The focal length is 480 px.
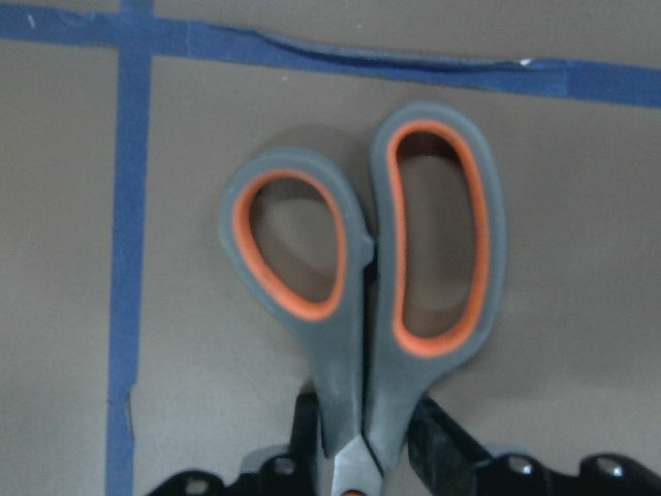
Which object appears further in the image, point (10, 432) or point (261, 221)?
point (10, 432)

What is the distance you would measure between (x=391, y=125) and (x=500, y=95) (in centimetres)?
3.0

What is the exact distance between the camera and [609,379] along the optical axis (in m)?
0.14

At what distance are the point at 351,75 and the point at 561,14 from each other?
5.6 centimetres

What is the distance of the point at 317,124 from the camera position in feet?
0.44

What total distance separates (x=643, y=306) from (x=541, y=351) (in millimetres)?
31

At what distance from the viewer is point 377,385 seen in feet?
0.45

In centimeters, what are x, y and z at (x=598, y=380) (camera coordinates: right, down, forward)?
(7.9, 3.9, 14.1)

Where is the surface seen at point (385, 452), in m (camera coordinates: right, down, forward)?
(0.016, 0.060, 0.141)

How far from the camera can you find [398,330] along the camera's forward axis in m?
0.14

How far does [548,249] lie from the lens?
5.33 inches

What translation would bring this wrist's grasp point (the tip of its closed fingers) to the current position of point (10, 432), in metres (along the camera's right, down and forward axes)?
(-0.123, 0.005, 0.004)

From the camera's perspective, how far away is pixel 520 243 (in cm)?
13.6

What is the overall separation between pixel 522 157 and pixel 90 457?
168 mm

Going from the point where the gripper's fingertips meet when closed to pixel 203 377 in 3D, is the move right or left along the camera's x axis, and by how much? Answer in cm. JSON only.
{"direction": "left", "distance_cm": 5.3}

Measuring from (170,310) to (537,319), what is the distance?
0.363 ft

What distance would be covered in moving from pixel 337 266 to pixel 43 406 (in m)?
0.11

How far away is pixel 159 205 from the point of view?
0.472 feet

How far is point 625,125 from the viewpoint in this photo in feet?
0.42

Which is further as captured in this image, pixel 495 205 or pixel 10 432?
pixel 10 432

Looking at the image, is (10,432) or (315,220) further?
(10,432)

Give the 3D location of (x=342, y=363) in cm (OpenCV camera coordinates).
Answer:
(0.3, 3.2, 13.6)

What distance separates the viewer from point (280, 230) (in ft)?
0.46

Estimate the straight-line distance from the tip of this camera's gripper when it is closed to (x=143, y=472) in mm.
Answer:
78
